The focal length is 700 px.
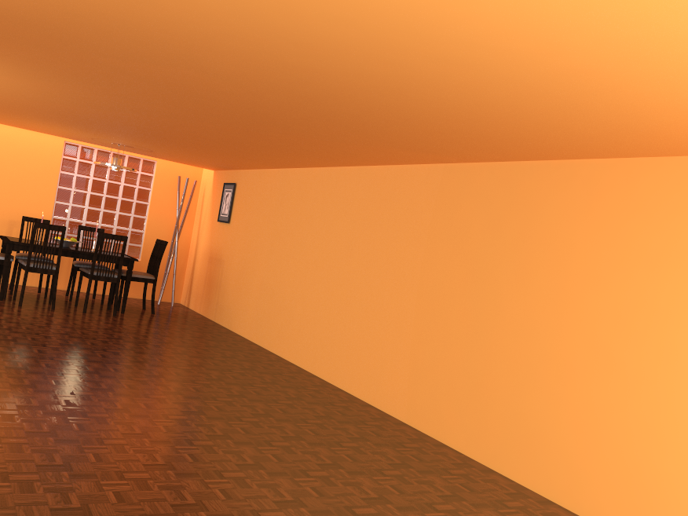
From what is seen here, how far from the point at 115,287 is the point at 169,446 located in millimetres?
4780

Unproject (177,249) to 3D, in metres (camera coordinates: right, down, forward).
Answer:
(-2.04, -0.10, 8.49)

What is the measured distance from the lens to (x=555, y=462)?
344 cm

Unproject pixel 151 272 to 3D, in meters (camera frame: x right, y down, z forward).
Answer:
(-2.12, 0.16, 7.65)

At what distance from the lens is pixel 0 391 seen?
11.9 feet

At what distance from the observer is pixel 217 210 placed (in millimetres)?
8205

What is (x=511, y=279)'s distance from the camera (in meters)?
3.89

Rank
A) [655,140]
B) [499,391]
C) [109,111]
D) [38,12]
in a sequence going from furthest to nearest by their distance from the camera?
[109,111]
[499,391]
[655,140]
[38,12]

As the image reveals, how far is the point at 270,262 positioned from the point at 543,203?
135 inches

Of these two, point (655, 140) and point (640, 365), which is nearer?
point (655, 140)

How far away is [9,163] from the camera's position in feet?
25.5

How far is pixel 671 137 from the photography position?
279cm

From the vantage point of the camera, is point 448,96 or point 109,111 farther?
point 109,111

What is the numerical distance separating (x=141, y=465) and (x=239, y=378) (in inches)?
82.1

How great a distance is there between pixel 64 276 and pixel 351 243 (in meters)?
4.32

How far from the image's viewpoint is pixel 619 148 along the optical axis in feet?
10.4

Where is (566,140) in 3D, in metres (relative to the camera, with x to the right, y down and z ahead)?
(1.02, -0.54, 3.19)

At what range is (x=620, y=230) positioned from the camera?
10.9 ft

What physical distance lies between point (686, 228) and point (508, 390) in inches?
50.4

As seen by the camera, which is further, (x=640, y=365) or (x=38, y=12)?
(x=640, y=365)

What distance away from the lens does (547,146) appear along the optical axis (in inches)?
134

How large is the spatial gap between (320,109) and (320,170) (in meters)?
2.59

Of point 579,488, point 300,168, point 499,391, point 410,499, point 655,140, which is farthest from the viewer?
point 300,168
